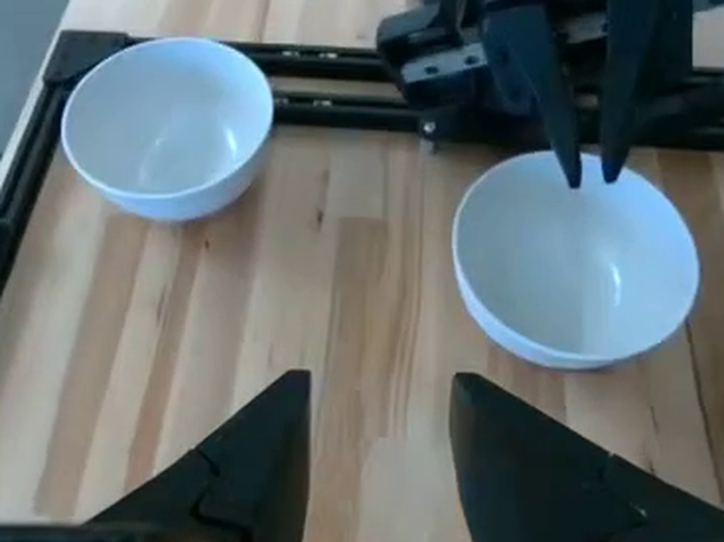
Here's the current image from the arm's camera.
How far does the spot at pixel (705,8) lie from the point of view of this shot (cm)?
30.4 centimetres
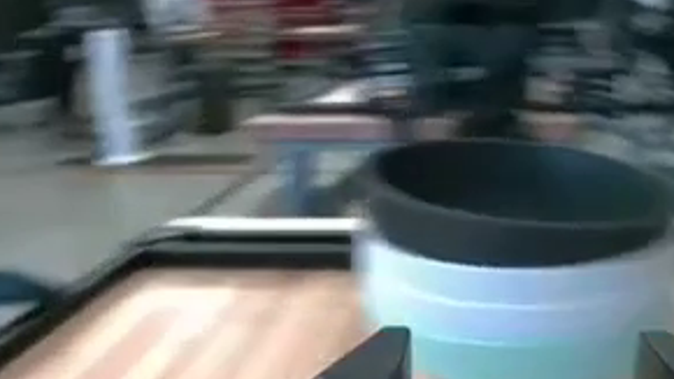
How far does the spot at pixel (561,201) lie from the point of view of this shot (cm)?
38.0 centimetres
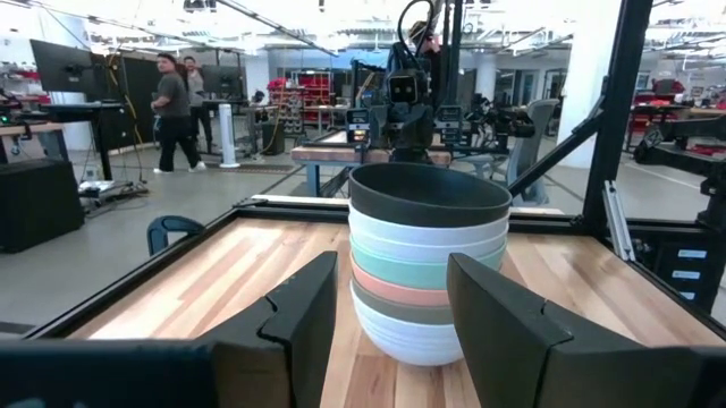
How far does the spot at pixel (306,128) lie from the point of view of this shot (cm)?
536.9 centimetres
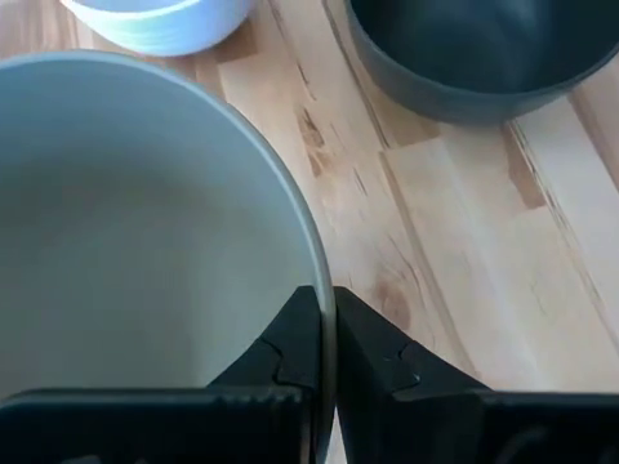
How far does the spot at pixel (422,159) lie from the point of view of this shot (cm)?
28.0 centimetres
